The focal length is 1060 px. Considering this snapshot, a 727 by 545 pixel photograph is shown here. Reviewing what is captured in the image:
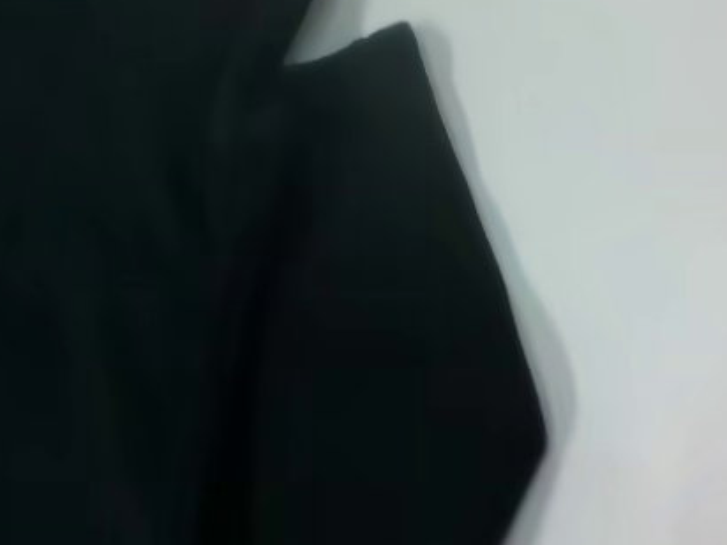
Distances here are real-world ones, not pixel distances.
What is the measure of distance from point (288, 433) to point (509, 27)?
0.384 ft

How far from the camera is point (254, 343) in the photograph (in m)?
0.272

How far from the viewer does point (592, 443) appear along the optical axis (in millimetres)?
240

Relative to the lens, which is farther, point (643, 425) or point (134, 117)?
point (134, 117)

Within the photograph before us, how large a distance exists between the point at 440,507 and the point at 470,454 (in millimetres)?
14

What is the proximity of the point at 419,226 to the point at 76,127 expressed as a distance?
4.40 inches

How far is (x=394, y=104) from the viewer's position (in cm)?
27.6

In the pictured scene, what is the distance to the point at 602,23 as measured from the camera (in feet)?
0.870

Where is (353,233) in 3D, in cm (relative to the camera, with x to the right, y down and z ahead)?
(-0.2, -1.0, 27.2)

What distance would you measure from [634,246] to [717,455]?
4.9cm

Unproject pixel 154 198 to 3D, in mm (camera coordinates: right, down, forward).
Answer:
(-58, -21, 294)

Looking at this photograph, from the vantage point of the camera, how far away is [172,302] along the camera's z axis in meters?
0.283

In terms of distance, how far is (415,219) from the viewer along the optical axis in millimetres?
267

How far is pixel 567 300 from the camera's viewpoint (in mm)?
250

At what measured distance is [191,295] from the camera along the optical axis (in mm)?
281

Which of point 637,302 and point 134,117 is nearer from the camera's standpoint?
point 637,302

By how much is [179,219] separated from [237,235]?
1.9cm

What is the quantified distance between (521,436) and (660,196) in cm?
6.4

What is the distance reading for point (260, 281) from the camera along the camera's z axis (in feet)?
0.906

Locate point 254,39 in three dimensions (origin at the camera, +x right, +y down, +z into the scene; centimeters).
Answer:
(-3.0, -6.5, 29.6)

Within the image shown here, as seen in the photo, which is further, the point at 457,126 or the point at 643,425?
the point at 457,126
